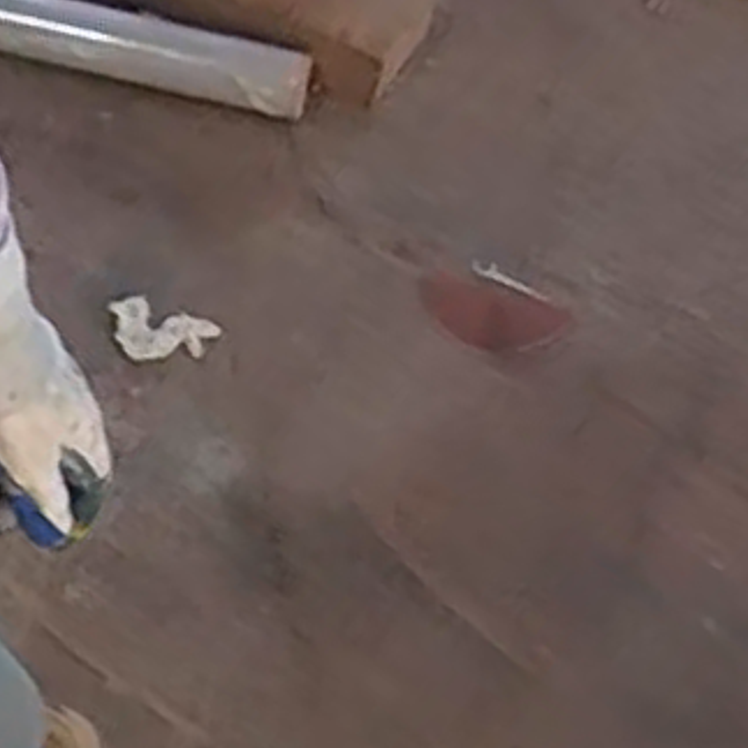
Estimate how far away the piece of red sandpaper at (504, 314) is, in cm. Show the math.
Edge pixels: (421, 281), (558, 340)
Real size ≈ 16.0 cm
Size in the image = √((558 − 421)² + (340 − 281)²) = 149 px
Focal length ≈ 1400 px
Depth = focal length × real size ÷ size in the image = 1400 × 16.0 ÷ 149 = 150.3 cm
